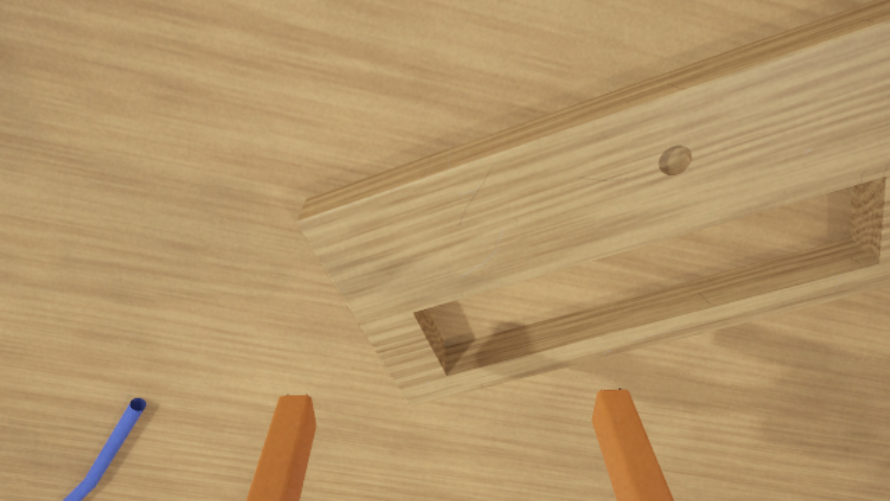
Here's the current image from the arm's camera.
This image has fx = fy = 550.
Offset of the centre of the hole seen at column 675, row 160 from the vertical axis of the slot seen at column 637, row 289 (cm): 3.9
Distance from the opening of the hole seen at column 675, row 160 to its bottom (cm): 0.4
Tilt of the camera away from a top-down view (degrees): 34
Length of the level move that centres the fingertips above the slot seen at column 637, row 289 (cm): 5.2
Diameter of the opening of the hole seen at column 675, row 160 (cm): 0.8
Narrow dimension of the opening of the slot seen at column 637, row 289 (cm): 2.8
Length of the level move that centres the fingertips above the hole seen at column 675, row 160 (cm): 7.0
